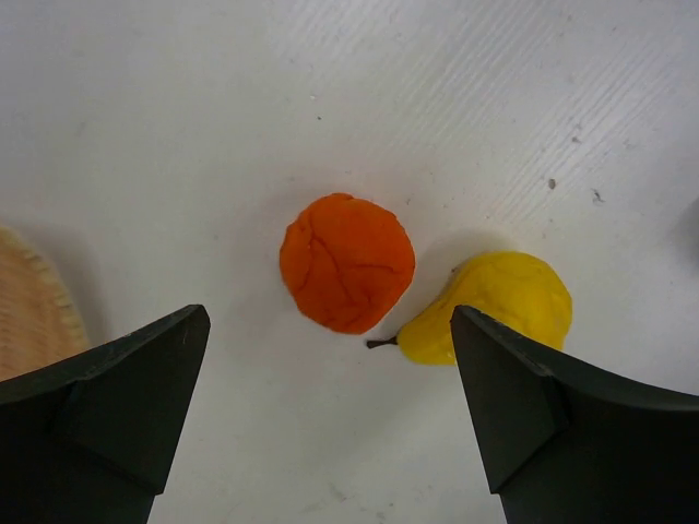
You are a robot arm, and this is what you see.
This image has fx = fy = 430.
What's the distance to the spot at pixel [689, 340] from the camera position in centimeters?
26.3 centimeters
Estimate depth: the spot at pixel [583, 417]. Use centimeters.
6.7 centimeters
What's the depth to the spot at pixel [568, 40] in centimeters?
20.6 centimeters
